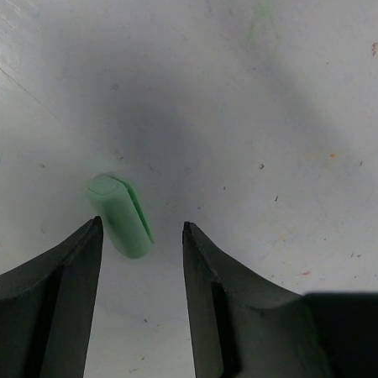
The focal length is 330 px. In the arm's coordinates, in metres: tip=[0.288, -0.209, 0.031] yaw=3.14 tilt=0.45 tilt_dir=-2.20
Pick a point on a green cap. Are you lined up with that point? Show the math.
Green cap: pixel (119, 213)
Where the gripper would land: (133, 204)
Offset right in the image ≈ -0.008 m
Offset up in the image ≈ -0.003 m
Image right, in the arm's axes = (cos(yaw), sin(yaw)) = (cos(3.14), sin(3.14)) = (-1.000, 0.002)
Image up, in the arm's axes = (-sin(yaw), cos(yaw)) = (-0.002, -1.000)
Move = offset right × image right + offset up × image up = -0.008 × (-1.000, 0.002) + (-0.003) × (-0.002, -1.000) = (0.008, 0.003) m
New position = tip + move = (0.288, -0.209) + (0.008, 0.003) = (0.296, -0.206) m
Distance to move = √(0.008² + 0.003²) = 0.009 m
Lined up (within 0.02 m)? 0.009 < 0.02, so yes
